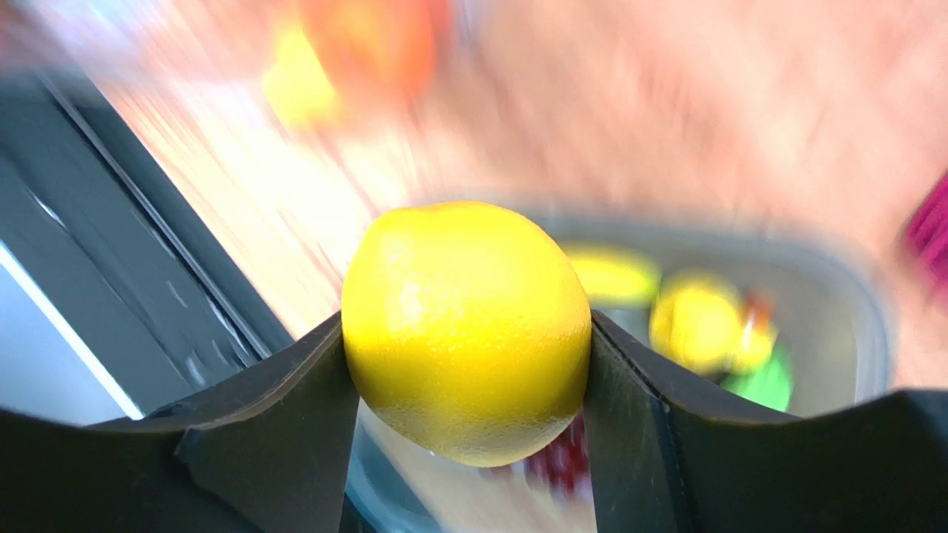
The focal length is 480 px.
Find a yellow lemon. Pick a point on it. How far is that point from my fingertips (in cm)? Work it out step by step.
Where the fingertips would meet: at (465, 320), depth ≈ 14.9 cm
Yellow lemon: at (468, 327), depth ≈ 10.6 cm
Ahead = object depth − fingertip depth = 10.6 − 14.9 = -4.3 cm
Right of the fingertips ≈ 0.1 cm
Down from the fingertips ≈ -0.3 cm
Total distance = √(ahead² + right² + down²) = √((-4.3)² + 0.1² + (-0.3)²) = 4.3 cm
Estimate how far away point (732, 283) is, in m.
0.39
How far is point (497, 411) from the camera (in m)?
0.11
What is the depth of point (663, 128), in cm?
38.8
